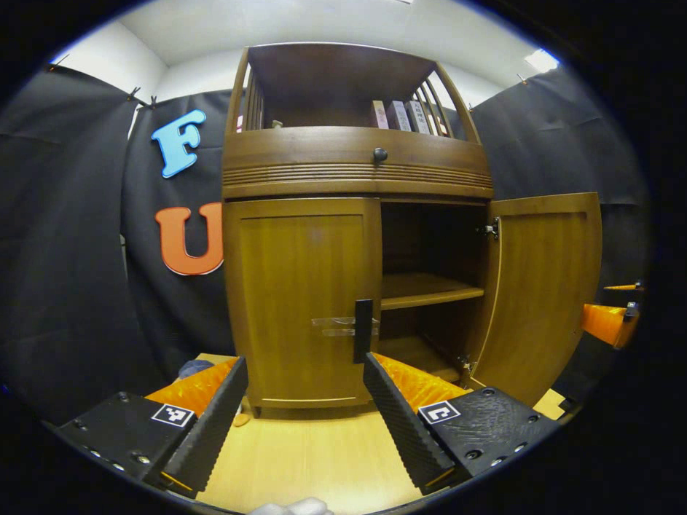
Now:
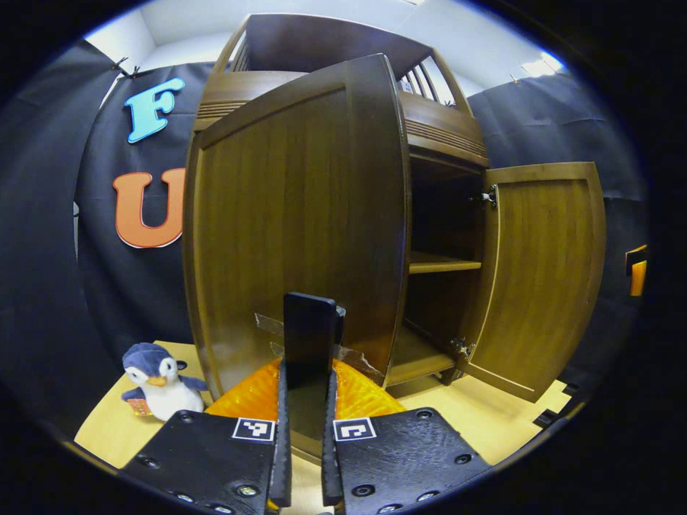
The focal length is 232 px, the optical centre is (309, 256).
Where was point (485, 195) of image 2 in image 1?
[489, 227]
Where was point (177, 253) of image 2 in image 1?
[220, 280]
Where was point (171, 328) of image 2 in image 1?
[217, 344]
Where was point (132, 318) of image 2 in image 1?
[181, 336]
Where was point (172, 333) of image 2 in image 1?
[217, 347]
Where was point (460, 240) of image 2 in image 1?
[468, 266]
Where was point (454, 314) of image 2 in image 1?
[462, 333]
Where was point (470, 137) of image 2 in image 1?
[475, 169]
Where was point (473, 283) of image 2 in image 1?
[477, 308]
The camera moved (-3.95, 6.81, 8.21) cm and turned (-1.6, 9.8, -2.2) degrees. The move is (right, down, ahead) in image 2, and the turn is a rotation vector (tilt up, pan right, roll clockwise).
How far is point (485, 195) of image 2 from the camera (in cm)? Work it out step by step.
In image 1: (489, 227)
Lens distortion: too large to triangulate
Depth by eye ≈ 33.6 cm
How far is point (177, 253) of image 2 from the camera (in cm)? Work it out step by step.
In image 1: (220, 280)
Lens distortion: too large to triangulate
Depth by eye ≈ 64.1 cm
